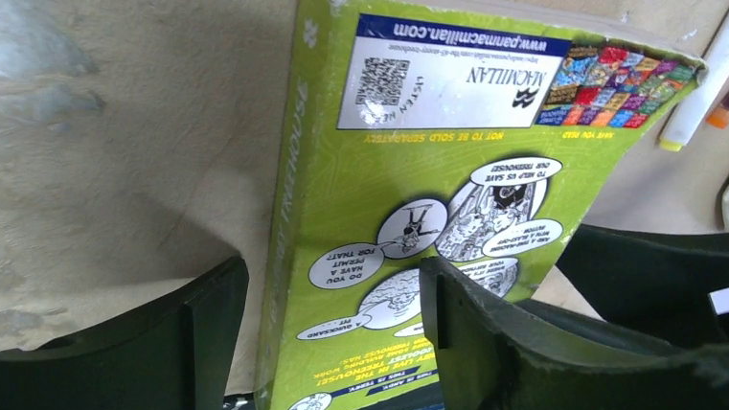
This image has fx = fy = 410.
<question>The yellow cap seen at 671,146 — how far ahead of the fingertips along the approach axis?</question>
<answer>about 9.5 centimetres</answer>
<question>so is the yellow cap seen at 671,146 left of the tool tip or what
True or false?</question>
<answer>false</answer>
